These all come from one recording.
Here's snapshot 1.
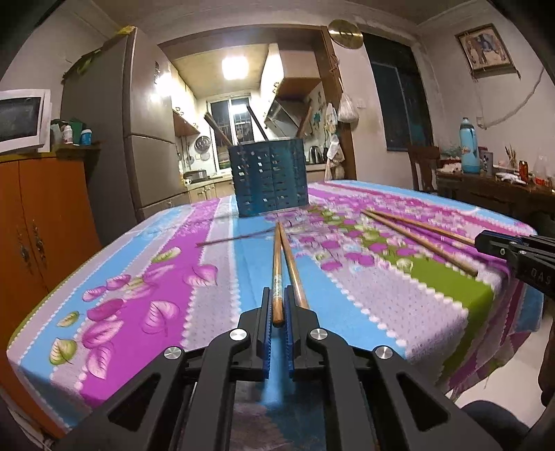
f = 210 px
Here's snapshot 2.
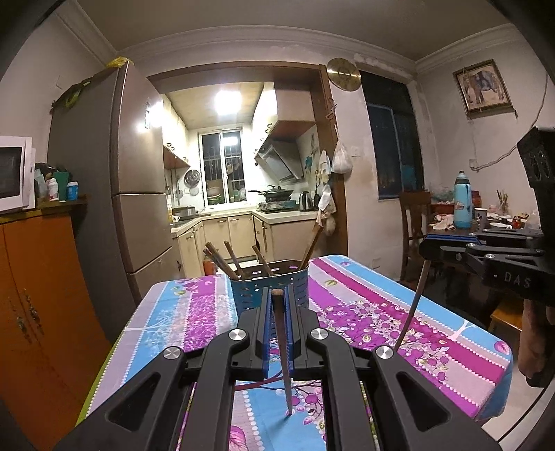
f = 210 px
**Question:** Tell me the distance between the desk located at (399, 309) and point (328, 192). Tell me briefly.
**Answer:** Close to 1367 mm.

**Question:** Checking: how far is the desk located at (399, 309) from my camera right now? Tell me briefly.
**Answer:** 424 mm.

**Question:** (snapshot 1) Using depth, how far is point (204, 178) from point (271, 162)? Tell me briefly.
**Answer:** 2938 mm or so.

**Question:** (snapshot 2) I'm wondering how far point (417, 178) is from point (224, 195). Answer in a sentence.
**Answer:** That's roughly 3010 mm.

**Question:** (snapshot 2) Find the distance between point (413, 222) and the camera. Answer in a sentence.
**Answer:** I'd say 1774 mm.

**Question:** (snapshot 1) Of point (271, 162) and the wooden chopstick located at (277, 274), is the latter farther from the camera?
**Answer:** nope

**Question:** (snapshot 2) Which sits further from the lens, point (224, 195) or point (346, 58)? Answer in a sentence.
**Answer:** Point (224, 195) is further.

